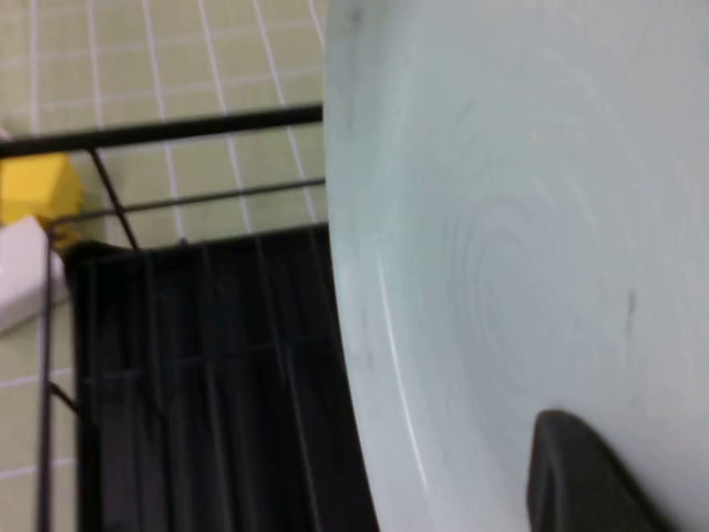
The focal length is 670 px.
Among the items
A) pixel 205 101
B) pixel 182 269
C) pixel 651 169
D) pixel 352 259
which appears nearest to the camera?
pixel 651 169

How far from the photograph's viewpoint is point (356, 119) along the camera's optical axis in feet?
0.65

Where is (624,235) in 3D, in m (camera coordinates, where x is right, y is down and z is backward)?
(0.037, -0.006, -0.092)

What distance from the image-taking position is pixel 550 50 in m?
0.11

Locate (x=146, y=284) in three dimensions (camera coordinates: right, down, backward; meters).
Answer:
(-0.112, 0.002, -0.369)

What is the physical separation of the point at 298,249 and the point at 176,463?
13.1 centimetres

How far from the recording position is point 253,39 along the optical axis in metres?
0.47

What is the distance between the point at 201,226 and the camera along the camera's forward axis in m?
0.40

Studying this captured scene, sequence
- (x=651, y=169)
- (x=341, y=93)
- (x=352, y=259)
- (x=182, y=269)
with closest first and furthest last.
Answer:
(x=651, y=169)
(x=341, y=93)
(x=352, y=259)
(x=182, y=269)

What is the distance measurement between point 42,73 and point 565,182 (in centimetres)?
43.1

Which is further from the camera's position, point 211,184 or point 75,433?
point 211,184

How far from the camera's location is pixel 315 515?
12.39 inches

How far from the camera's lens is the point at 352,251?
0.733 ft

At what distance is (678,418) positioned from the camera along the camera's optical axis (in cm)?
8.6

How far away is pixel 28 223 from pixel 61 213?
2.0 centimetres

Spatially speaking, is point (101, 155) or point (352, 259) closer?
point (352, 259)

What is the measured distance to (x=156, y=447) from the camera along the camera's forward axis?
1.068 feet

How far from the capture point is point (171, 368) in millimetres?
344

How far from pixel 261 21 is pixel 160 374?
0.877 feet

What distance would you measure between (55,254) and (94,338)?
49 mm

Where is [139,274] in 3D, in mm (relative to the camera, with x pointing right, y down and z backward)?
(-118, -3, -373)

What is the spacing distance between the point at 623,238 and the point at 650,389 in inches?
0.81

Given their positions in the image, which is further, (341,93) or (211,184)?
(211,184)
